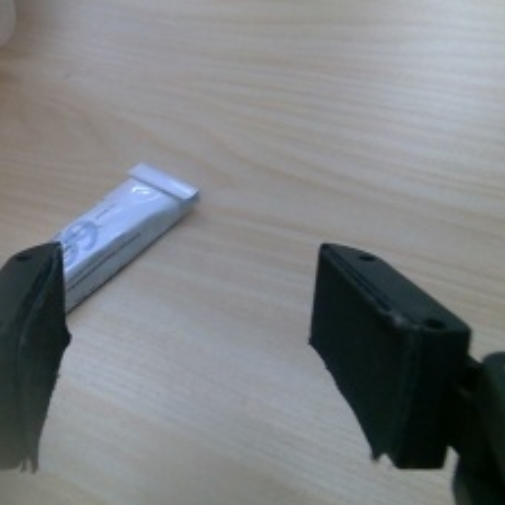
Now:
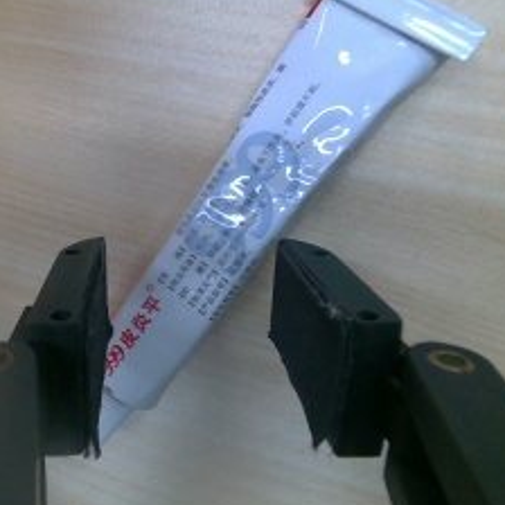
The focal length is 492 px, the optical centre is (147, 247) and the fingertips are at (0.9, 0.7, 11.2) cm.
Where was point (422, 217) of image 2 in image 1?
[178, 292]
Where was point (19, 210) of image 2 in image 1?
out of view
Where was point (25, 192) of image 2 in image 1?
out of view
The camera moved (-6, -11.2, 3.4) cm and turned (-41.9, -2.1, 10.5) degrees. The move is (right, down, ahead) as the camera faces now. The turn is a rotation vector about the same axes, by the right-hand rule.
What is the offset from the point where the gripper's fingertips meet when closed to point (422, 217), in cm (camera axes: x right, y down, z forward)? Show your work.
Match in image 1: (178, 292)
Lens distortion: small
With the camera's turn undone = (178, 292) rotated by (41.9, 2.1, -10.5) degrees = (176, -129)
Parallax in y = -129 - 217 = -346 px
Pixels from centre = -129 - 247 = -376 px
Depth = (focal length * move down - pixels from centre * move ahead) / parallax = (492 * (-11.2) - (-376) * 3.4) / (-346) = (-5510.4 - (-1278.4)) / (-346) = -4232 / (-346) = 12.2 cm
Right of the camera = (x - centre x) * depth / focal length = (422 - 147) * 12.2 / 492 = 6.8 cm
Down from the camera = (y - centre y) * depth / focal length = (217 - 247) * 12.2 / 492 = -0.7 cm
Offset = (right, down, depth) - fingertips = (6.8, -0.7, 12.2) - (0.9, 0.7, 11.2) = (5.9, -1.4, 1.0) cm
Is that point where the fingertips would close? no
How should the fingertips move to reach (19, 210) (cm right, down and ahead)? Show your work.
Match in image 1: out of view, so can't triangulate
Depth: about 14.0 cm
Right of the camera = (x - centre x) * depth / focal length = (19 - 147) * 14.0 / 492 = -3.6 cm
Down from the camera = (y - centre y) * depth / focal length = (210 - 247) * 14.0 / 492 = -1.1 cm
Offset = (right, down, depth) - fingertips = (-3.6, -1.1, 14.0) - (0.9, 0.7, 11.2) = (-4.5, -1.8, 2.8) cm
Is that point where the fingertips would close? no
